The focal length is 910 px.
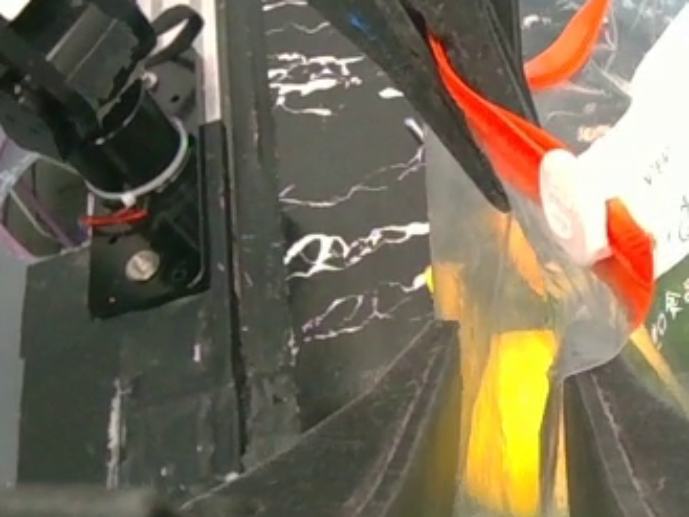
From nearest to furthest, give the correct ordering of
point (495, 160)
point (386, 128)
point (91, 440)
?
point (495, 160), point (91, 440), point (386, 128)

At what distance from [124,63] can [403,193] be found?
0.523ft

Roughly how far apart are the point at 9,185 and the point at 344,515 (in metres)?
0.60

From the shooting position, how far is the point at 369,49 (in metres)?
0.16

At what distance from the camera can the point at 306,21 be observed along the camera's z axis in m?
0.62

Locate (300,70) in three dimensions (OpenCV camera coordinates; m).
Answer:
(-0.026, -0.122, 0.596)

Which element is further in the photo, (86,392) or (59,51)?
(86,392)

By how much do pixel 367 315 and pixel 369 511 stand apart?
40.2 cm

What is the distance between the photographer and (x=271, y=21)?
0.64 meters

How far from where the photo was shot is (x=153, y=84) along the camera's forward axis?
0.62 meters

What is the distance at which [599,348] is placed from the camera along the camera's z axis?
0.13m

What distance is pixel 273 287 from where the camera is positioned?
51.5 centimetres

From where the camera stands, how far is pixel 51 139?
0.51 metres

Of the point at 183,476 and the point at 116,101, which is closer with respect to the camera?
the point at 183,476

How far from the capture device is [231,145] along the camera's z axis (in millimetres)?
585

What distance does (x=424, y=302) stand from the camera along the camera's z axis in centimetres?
47.0

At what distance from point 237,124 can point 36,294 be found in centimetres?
15.3

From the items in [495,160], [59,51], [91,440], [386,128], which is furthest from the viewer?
[386,128]

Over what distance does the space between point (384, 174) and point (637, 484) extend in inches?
17.74

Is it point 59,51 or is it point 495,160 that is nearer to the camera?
point 495,160

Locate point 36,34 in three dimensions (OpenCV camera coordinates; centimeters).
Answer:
(-14.4, -10.8, 46.5)

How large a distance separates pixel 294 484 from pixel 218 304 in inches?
17.41

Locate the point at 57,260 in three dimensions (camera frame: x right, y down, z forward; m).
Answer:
(-0.165, 0.000, 0.580)
